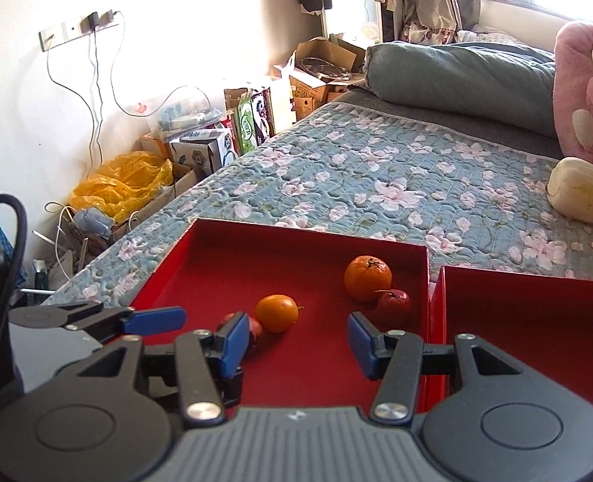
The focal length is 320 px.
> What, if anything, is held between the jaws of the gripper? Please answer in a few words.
Nothing is held.
> As seen in the photo, which lies farther from the camera: the spot at (506, 8) or the spot at (27, 300)?
the spot at (506, 8)
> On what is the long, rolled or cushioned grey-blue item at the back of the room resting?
It is resting on the bed.
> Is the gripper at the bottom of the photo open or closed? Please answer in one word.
Open
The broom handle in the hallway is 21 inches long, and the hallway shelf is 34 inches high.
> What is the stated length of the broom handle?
The broom handle is stated to be 21 inches long.
> Taking depth into account, what's the distance between the yellow bag at (130, 183) and the spot at (126, 104)?
Estimated: 359 millimetres.
> Quick one: depth of the yellow bag at (130, 183)?
Close to 1054 millimetres.
